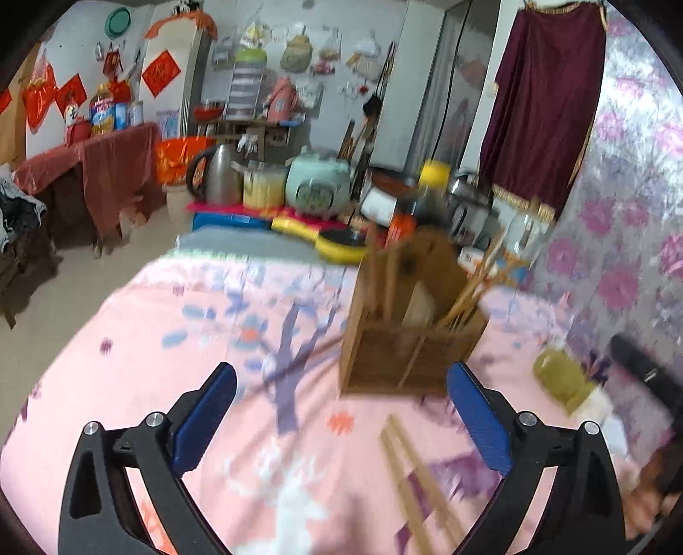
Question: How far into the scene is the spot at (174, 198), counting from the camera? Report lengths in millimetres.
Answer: 1468

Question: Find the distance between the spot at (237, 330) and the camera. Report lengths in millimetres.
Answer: 349

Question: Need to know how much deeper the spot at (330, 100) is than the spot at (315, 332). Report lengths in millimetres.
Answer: 1404

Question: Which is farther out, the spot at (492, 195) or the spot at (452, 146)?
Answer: spot at (452, 146)

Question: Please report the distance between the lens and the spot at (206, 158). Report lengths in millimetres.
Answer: 735

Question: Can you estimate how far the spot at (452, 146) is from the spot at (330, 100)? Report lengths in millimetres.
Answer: 1103

